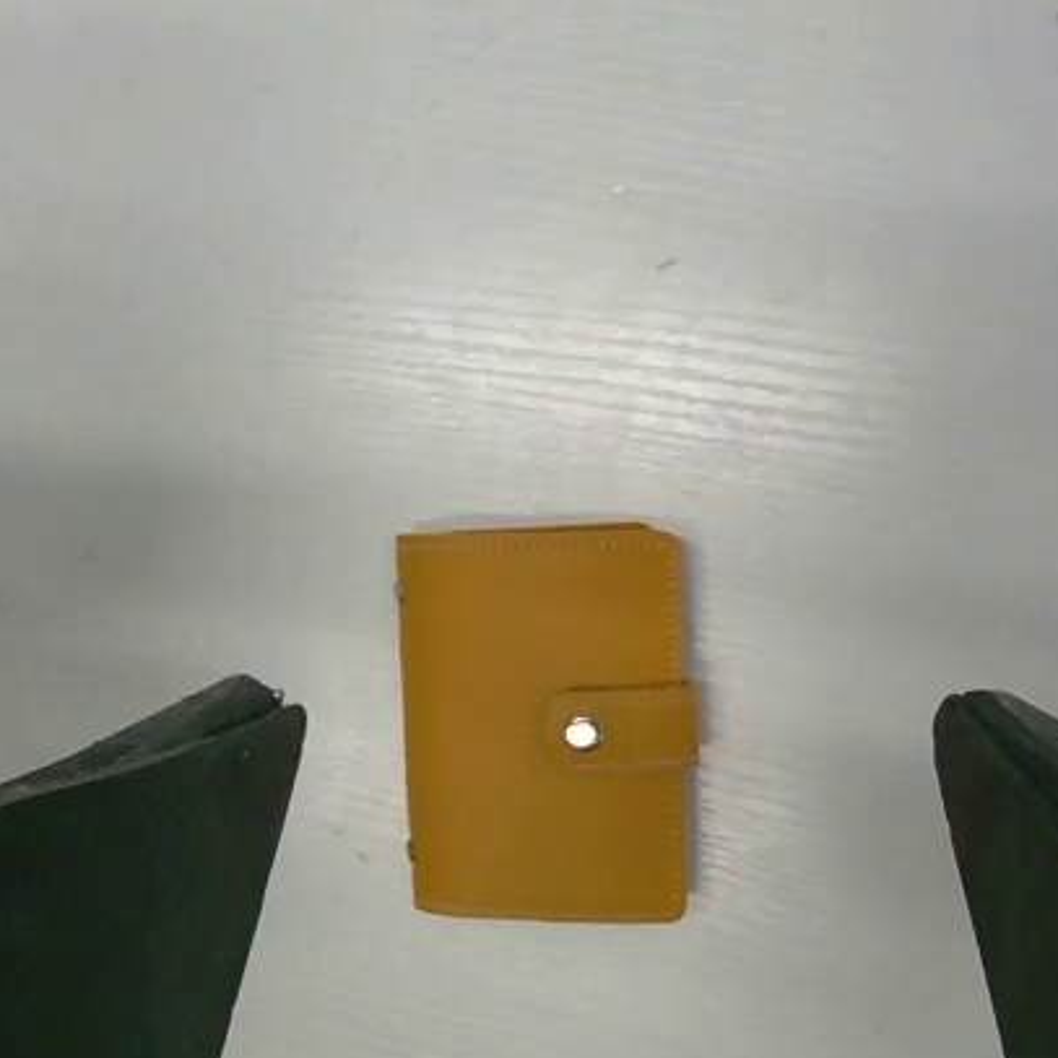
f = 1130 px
Q1. Looking at the picture, what's the actual width of the card holder (metres)? Tell me briefly.
A1. About 0.080 meters across.

